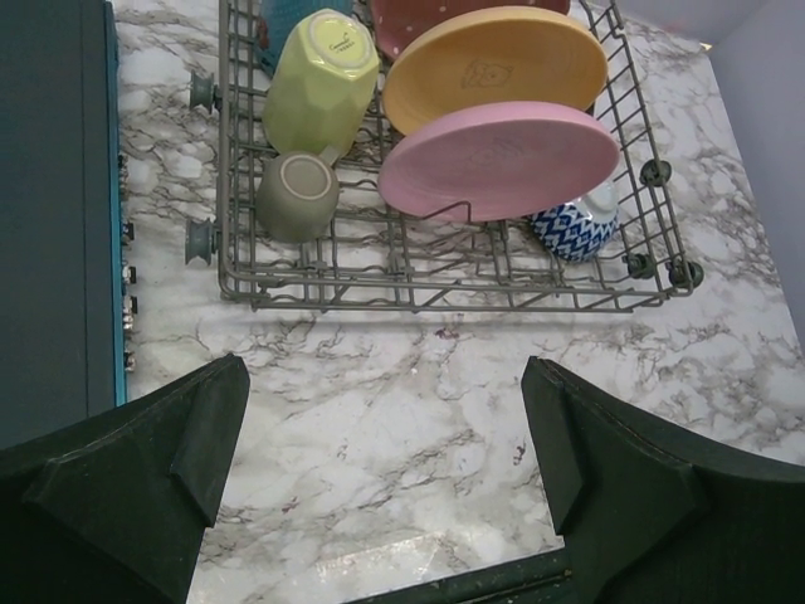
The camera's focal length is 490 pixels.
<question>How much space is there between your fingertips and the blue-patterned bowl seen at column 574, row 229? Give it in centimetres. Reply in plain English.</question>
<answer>I estimate 42.3 centimeters.</answer>
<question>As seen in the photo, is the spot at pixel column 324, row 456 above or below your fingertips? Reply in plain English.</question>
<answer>The spot at pixel column 324, row 456 appears below the fingertips in the photo.</answer>
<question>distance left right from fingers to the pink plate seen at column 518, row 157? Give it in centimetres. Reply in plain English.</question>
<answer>Just about 10.1 centimeters to the right.</answer>
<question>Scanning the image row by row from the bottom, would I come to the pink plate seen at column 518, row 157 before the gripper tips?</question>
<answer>No.</answer>
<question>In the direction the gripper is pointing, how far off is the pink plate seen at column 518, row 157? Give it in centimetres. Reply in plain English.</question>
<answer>Looks like 27.9 centimeters.</answer>
